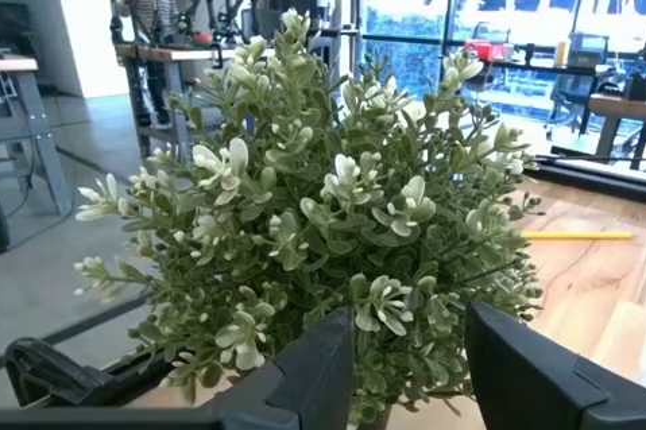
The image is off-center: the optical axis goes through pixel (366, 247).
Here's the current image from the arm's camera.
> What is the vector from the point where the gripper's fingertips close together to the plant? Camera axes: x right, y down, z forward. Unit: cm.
[-2.2, -3.1, 3.4]
